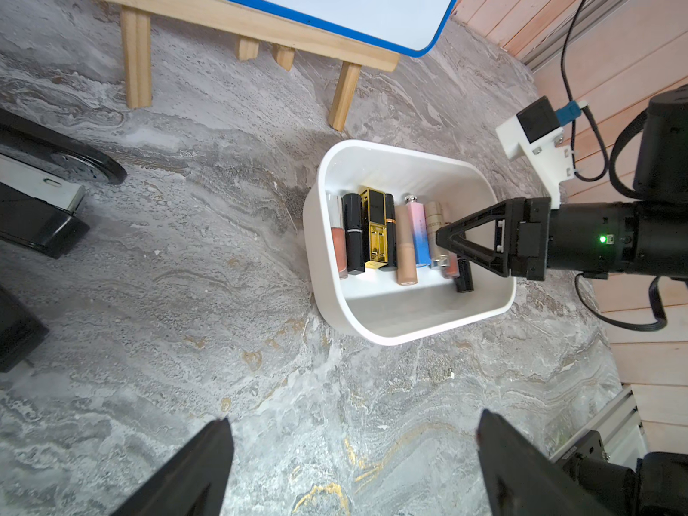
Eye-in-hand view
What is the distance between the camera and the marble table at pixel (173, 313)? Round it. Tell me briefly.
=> 0.21 metres from the camera.
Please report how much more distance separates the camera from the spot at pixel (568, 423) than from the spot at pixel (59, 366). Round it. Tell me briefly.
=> Close to 0.25 metres.
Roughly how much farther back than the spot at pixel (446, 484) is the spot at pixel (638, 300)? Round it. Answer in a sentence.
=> The spot at pixel (638, 300) sits 0.26 metres further back.
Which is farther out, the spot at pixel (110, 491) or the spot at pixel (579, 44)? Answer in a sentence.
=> My answer is the spot at pixel (579, 44).
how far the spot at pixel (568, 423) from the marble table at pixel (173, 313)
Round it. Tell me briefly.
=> Looks like 0.55 metres.
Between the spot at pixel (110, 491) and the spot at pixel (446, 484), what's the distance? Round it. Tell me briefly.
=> Best guess: 0.28 metres.
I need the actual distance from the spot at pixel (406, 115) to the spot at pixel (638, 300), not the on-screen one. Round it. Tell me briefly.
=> Estimated: 0.58 metres.
